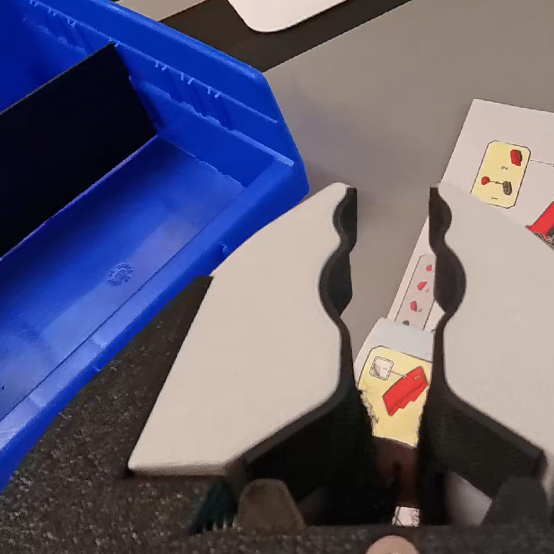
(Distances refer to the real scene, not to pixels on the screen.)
[request] How far off is the spot at (310, 430) from the spot at (513, 161)? Tell me briefly.
[reply] Looks like 28cm.
[request] Are the camera and the spot at (513, 161) less than 10cm apart?
[reply] no
[request] What's the camera depth reading for the spot at (457, 347)? Tell me briefly.
[reply] It's about 8cm away.
[request] The spot at (77, 530) vs the spot at (307, 282): is the first one nearer the camera?
[reply] yes
[request] Looking at this photo, what's the depth of the spot at (495, 302)? Tell me briefly.
[reply] That's 8cm.
